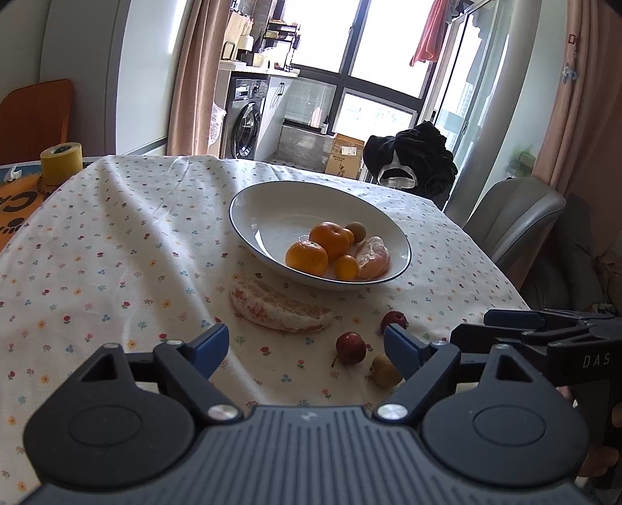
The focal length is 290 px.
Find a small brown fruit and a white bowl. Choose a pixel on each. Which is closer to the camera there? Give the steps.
Small brown fruit: pixel (385, 374), depth ≈ 19.8 cm
White bowl: pixel (271, 214), depth ≈ 35.0 cm
Depths: 19.8 < 35.0
Closer to the camera: small brown fruit
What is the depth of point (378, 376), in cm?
20.1
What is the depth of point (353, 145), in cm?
236.8
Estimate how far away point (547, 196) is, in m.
0.834
